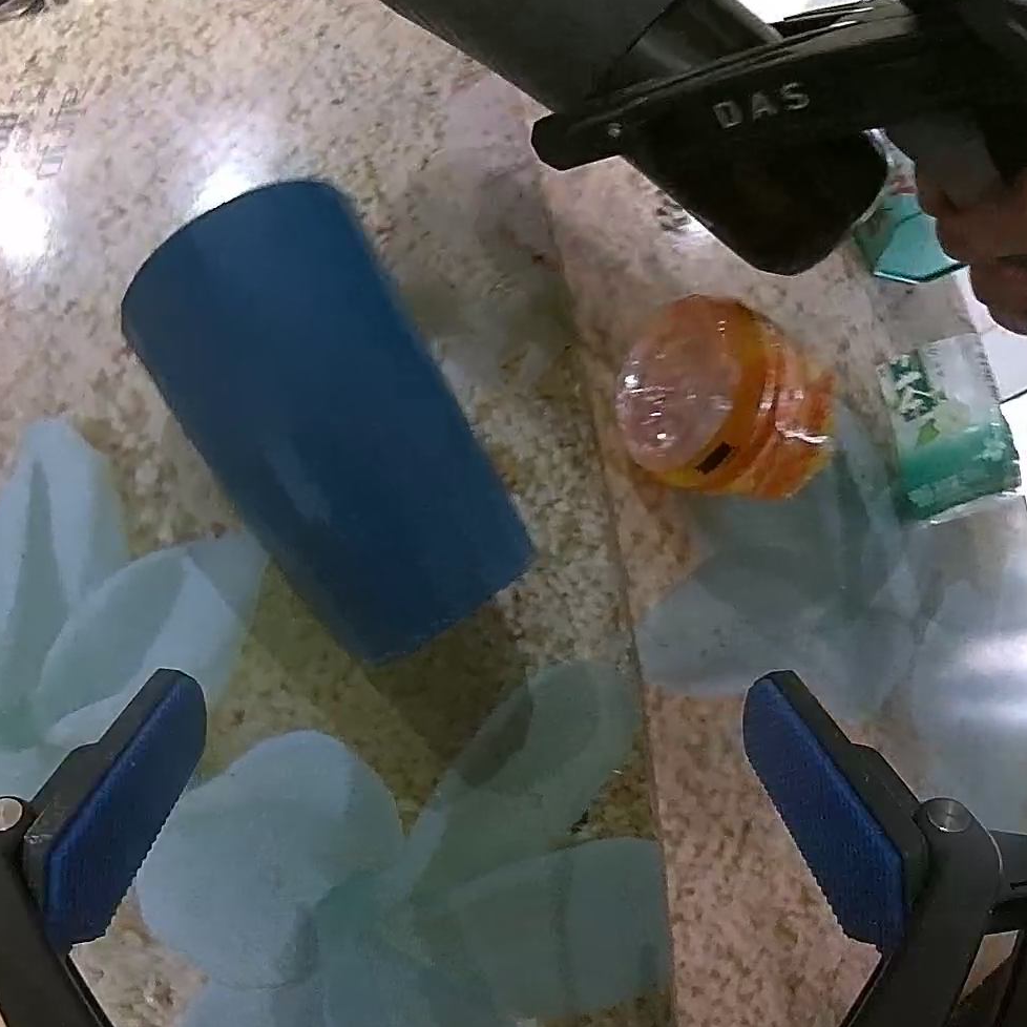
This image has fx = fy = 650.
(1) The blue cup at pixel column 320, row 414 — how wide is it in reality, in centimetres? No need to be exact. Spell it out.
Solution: Six centimetres.
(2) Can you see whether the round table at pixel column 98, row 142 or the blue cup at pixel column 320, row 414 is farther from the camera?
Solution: The round table.
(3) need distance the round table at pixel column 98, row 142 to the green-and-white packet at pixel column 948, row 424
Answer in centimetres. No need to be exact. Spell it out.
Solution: Thirty-eight centimetres.
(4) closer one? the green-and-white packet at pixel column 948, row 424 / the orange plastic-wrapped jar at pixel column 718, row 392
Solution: The orange plastic-wrapped jar.
